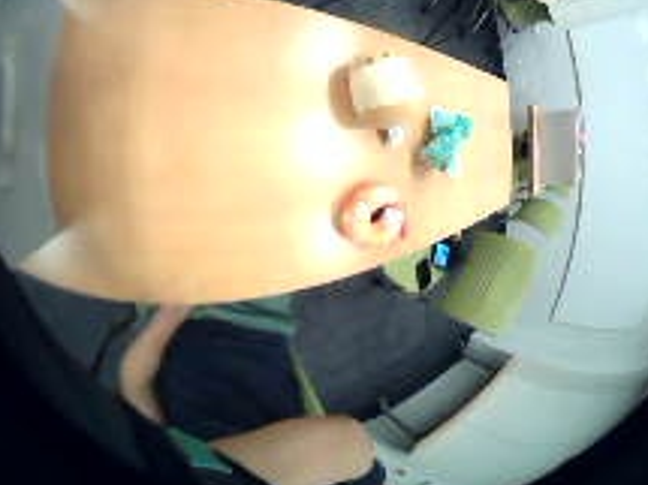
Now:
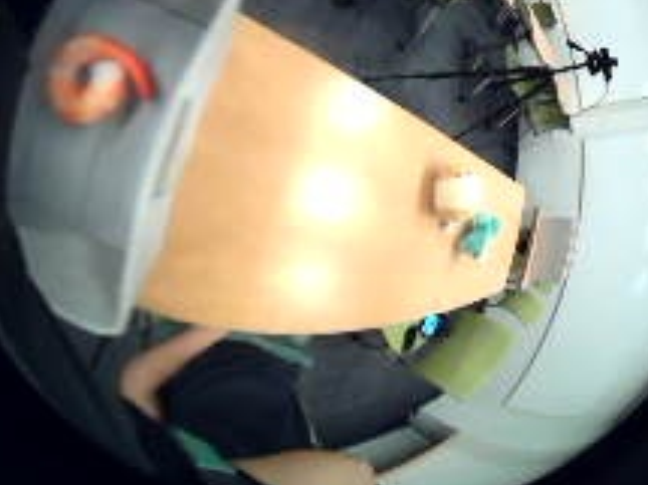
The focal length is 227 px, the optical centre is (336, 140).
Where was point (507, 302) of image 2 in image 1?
[524, 213]
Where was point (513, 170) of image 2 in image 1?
[502, 72]
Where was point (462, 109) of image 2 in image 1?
[426, 20]
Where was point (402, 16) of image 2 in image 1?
out of view
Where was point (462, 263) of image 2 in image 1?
[433, 181]
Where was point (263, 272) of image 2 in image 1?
[141, 231]
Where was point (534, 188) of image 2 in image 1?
[529, 89]
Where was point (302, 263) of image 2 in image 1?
[181, 213]
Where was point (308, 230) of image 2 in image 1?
[173, 171]
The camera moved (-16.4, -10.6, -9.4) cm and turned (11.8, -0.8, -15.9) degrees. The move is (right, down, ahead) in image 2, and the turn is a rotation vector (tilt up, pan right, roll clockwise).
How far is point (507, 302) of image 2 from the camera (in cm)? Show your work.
In image 1: (524, 213)
Lens distortion: too large to triangulate
Depth by eye ≈ 106.5 cm
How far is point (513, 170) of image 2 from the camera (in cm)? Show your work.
In image 1: (502, 72)
Lens distortion: too large to triangulate
Depth by eye ≈ 240.4 cm
